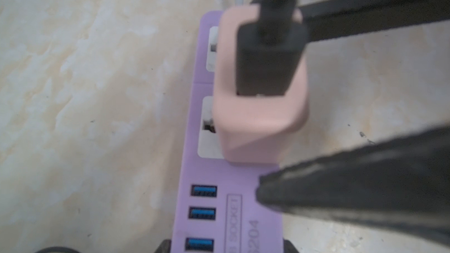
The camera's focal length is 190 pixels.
Am I, at my fingertips, closer than 1.7 inches to the power strip at (235, 222)? (yes/no)
Answer: Yes.
